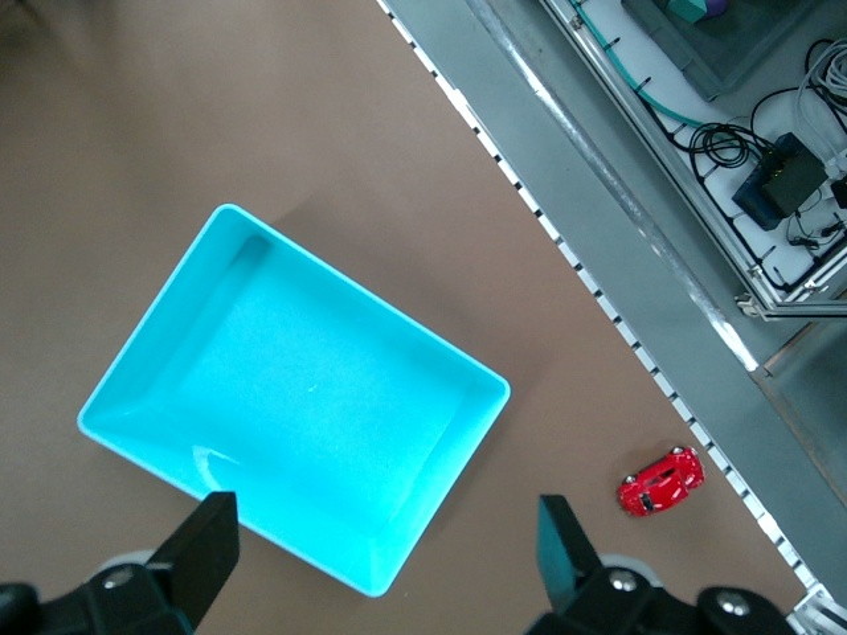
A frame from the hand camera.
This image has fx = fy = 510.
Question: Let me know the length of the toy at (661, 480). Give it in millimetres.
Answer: roughly 106 mm

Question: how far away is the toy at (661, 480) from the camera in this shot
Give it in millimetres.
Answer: roughly 585 mm

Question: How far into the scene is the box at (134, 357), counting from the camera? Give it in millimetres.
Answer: roughly 470 mm

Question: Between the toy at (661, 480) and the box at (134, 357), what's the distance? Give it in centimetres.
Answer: roughly 57 cm

